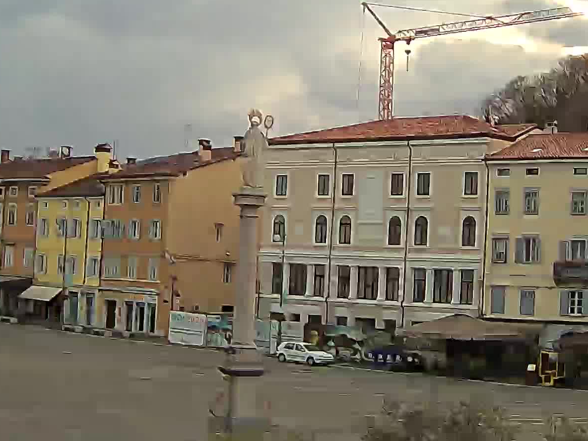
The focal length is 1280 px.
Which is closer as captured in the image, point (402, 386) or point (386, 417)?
point (386, 417)

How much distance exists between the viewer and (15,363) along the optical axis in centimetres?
5580

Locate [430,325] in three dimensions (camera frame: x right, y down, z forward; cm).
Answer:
(674, 513, 6347)

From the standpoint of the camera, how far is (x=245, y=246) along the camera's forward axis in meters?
24.9

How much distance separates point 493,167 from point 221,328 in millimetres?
18832

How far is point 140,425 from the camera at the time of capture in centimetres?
3550

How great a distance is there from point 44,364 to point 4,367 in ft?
8.91

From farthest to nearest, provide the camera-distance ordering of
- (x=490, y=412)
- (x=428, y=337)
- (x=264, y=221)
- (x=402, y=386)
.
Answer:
(x=264, y=221), (x=428, y=337), (x=402, y=386), (x=490, y=412)

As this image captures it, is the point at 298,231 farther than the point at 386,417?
Yes

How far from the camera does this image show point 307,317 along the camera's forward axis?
73.4m

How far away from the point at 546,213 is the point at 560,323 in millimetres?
5528

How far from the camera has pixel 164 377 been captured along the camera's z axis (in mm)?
51909

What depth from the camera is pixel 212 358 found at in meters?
65.9

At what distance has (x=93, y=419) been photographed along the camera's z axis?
36.4 m

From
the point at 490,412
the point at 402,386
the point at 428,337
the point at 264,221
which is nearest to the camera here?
the point at 490,412

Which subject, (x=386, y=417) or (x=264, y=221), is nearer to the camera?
(x=386, y=417)

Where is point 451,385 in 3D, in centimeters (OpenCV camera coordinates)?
(684, 710, 5584)

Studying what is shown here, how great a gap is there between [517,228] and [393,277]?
8233mm

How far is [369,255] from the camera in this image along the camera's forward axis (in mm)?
71373

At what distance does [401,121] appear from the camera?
73912 mm

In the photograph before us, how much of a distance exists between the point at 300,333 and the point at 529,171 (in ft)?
53.3

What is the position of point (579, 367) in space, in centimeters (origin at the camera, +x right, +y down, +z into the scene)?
(1330, 682, 5994)

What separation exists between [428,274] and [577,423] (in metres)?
47.0
